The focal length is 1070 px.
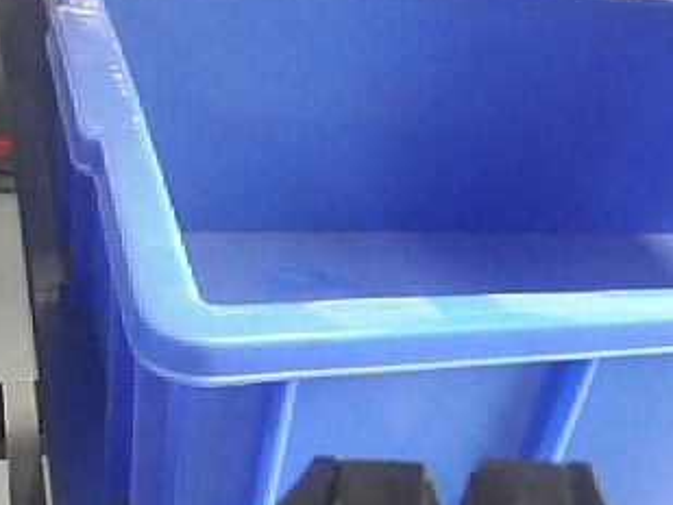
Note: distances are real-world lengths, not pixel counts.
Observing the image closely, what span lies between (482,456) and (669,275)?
1.251 feet

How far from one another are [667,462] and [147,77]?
335 millimetres

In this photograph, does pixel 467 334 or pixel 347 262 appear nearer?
pixel 467 334

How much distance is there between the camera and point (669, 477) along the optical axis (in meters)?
0.399

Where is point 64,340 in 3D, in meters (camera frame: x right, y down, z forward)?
(-0.124, 0.041, 0.507)

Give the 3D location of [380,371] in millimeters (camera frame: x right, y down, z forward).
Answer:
(13, 34, 307)

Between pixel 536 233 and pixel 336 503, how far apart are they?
2.057 feet

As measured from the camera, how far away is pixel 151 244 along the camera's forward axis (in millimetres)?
310

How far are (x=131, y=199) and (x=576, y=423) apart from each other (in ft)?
0.531

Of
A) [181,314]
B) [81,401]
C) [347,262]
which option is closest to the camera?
[181,314]

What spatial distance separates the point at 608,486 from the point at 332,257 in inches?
10.66

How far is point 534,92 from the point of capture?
26.00 inches

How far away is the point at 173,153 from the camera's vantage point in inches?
24.09

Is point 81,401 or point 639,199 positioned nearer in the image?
point 81,401

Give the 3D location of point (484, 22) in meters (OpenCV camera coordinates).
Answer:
(0.086, -0.132, 0.626)

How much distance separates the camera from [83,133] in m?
0.362

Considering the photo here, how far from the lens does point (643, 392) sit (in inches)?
14.27

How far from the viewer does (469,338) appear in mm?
314

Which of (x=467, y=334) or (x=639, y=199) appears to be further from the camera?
(x=639, y=199)

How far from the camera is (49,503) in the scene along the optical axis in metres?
0.457

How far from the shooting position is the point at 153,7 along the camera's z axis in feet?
1.834

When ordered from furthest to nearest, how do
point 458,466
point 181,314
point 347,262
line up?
point 347,262
point 458,466
point 181,314

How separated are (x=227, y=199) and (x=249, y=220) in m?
0.020
